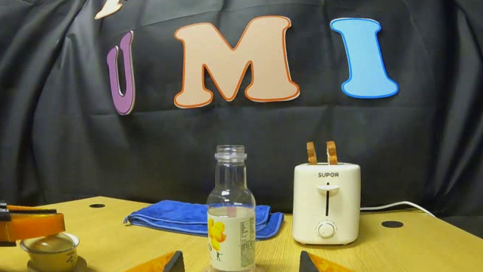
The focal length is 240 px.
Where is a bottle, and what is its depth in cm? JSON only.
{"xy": [230, 203], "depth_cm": 23.1}
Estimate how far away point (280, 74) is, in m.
0.525
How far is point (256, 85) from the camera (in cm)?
53.8
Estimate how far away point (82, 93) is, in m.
0.684
